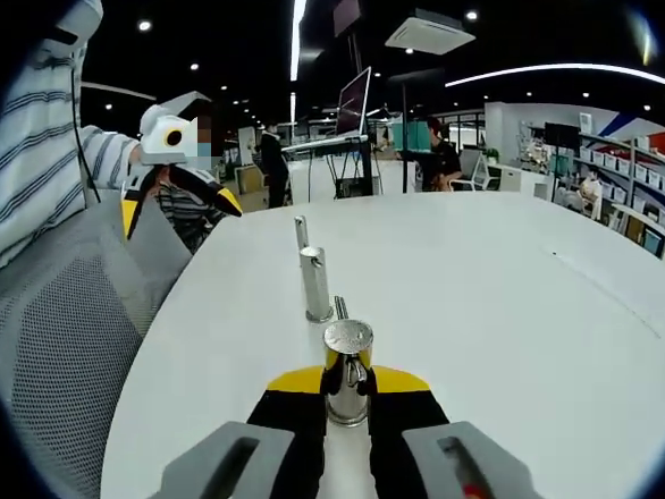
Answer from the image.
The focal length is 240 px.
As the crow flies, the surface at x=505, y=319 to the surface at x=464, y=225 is 287 millimetres.
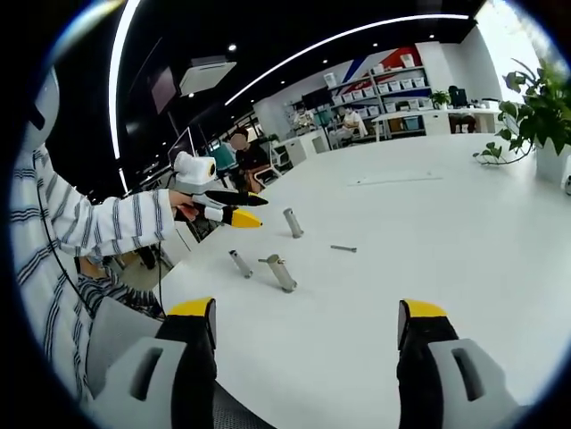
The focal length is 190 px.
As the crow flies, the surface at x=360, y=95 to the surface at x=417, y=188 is 5140 millimetres.
